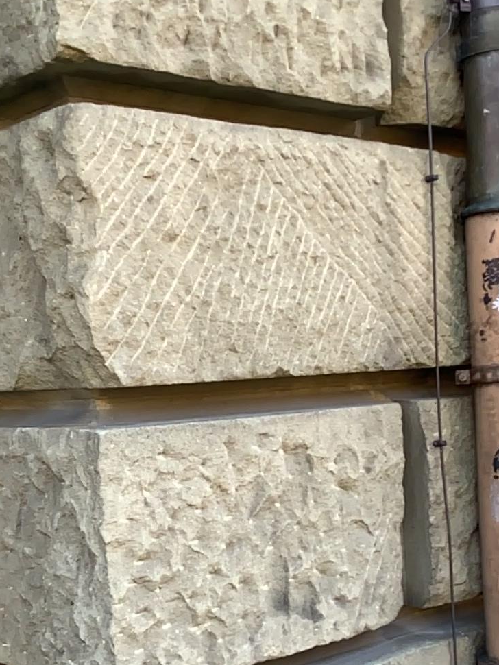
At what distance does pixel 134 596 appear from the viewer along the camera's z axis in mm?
1729

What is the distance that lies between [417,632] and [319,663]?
25 centimetres

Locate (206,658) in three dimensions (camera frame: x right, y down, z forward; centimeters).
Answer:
(-7, 55, 181)

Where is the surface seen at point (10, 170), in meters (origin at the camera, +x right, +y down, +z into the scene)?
(-0.41, -0.28, 1.93)

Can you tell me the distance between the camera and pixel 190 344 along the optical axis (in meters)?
1.84

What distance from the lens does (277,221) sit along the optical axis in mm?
1982

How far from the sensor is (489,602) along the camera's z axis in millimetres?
2204

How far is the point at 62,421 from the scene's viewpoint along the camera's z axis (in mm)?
1832

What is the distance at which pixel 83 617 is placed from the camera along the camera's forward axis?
1.76m

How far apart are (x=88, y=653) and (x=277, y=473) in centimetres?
46

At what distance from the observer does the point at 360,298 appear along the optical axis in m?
2.10

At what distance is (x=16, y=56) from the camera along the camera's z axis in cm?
187

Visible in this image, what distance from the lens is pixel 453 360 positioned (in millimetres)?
2291

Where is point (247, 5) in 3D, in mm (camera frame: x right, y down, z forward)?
(-3, -567, 1961)
